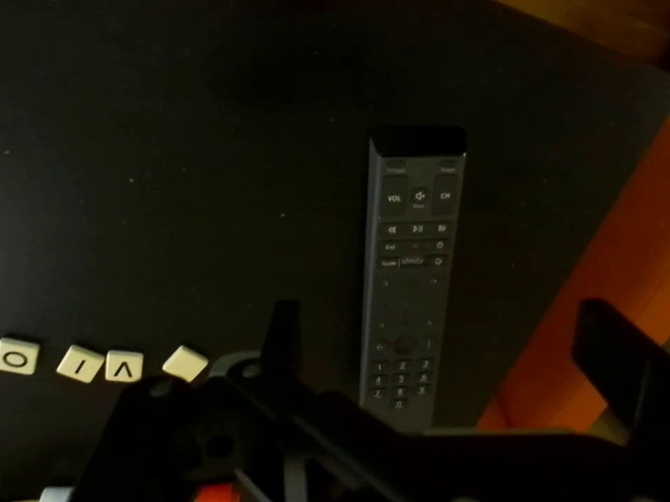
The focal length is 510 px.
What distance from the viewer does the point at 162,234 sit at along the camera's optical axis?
25.9 cm

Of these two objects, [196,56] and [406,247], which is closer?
[196,56]

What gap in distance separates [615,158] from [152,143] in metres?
0.24

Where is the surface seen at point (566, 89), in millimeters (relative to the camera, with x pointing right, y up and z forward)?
(114, 80, 252)

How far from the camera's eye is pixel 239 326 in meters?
0.29

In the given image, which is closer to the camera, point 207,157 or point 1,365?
point 207,157

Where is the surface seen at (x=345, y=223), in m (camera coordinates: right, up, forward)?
(0.006, 0.015, 0.272)

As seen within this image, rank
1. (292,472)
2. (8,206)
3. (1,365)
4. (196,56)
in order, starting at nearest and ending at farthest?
1. (292,472)
2. (196,56)
3. (8,206)
4. (1,365)

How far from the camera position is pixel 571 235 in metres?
0.30

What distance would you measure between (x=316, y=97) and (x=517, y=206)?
0.13 metres

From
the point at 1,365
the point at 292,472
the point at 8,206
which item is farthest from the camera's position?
the point at 1,365

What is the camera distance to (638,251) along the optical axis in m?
0.69

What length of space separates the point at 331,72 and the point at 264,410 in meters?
0.17

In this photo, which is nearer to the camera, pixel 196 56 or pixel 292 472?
pixel 292 472

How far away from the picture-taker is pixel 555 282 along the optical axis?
0.32 m

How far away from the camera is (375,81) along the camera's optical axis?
0.776ft

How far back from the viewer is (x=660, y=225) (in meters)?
0.66

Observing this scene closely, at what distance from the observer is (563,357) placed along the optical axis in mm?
795

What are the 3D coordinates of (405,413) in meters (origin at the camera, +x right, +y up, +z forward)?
(0.046, -0.105, 0.329)

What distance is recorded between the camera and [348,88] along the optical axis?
0.774ft

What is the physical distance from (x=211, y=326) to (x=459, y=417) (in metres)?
0.19

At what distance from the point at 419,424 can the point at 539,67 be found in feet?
0.74

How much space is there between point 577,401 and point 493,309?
0.58 m
